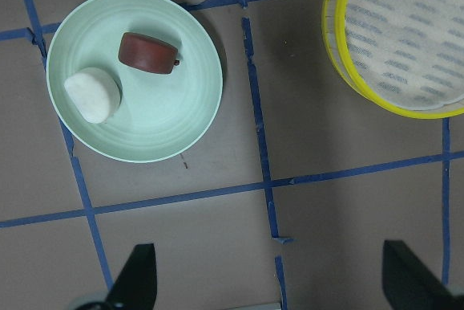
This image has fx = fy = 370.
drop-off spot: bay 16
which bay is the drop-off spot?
Bay 16.
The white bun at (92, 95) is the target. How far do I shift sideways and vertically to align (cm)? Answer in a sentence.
The horizontal and vertical correction to target the white bun at (92, 95) is 17.6 cm to the left and 5.5 cm up.
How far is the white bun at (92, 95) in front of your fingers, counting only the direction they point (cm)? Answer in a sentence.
In the gripper's forward direction, the gap from the tips to the white bun at (92, 95) measures 25.9 cm.
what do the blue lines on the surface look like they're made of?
They look like strips of adhesive tape.
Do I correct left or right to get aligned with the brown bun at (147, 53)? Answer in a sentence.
The brown bun at (147, 53) is positioned to the gripper's left.
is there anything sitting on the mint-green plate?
Yes, there are items on the mint-green plate.
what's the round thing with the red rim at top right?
Its rim is yellow, not red.
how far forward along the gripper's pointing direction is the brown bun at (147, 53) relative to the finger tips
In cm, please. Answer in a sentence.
The along-axis distance from the fingertips to the brown bun at (147, 53) works out to 25.2 cm.
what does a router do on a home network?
It passes traffic between your devices and the internet.
